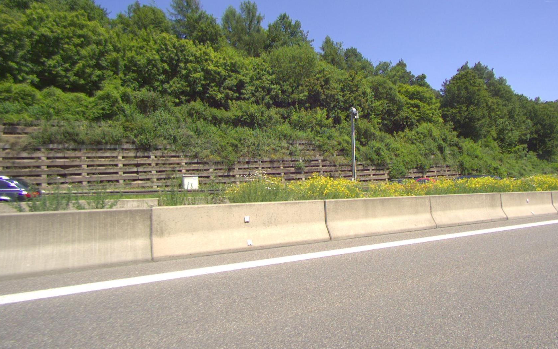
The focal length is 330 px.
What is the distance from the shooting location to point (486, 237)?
6988mm

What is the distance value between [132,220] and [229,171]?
978 inches

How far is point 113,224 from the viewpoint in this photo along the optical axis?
5117 mm

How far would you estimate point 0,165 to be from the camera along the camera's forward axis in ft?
74.1

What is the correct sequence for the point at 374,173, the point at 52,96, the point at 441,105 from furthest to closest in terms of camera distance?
the point at 441,105, the point at 374,173, the point at 52,96

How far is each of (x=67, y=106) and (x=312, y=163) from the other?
2228 centimetres

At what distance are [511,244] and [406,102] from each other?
175ft

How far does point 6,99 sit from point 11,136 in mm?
3089

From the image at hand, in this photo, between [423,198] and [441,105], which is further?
[441,105]

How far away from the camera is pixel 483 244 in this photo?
6442mm

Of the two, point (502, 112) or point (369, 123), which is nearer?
point (369, 123)

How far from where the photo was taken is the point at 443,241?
22.3ft

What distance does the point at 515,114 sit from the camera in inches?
2827

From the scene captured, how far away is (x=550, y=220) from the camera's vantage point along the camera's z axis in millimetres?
9648

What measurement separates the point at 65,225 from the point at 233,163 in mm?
25604

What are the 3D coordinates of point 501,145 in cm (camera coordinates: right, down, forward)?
(4674, -594, 6680)

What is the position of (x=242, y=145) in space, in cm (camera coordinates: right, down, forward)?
(-344, -272, 3139)

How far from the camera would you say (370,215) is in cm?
770

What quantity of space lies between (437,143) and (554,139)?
148 feet

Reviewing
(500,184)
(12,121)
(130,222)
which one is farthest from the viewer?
(12,121)

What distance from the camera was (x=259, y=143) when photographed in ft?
105

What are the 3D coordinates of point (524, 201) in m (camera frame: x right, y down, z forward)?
(8.66, 0.92, 11.22)
